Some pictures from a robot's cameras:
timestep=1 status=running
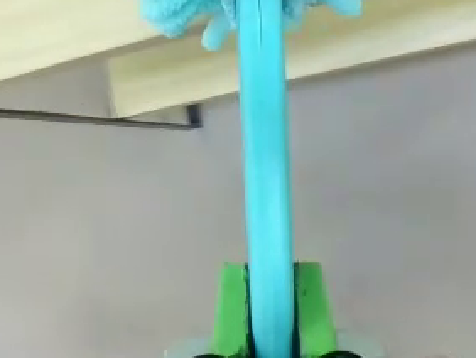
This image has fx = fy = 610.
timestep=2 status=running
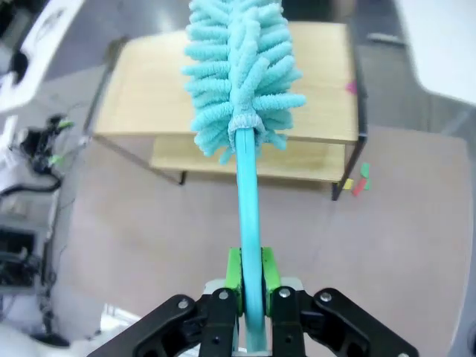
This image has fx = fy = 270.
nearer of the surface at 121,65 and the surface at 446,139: The surface at 121,65
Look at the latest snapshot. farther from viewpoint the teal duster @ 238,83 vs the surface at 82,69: The surface at 82,69
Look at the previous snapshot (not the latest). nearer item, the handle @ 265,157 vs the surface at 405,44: The handle @ 265,157
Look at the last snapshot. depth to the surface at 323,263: 58.0 cm
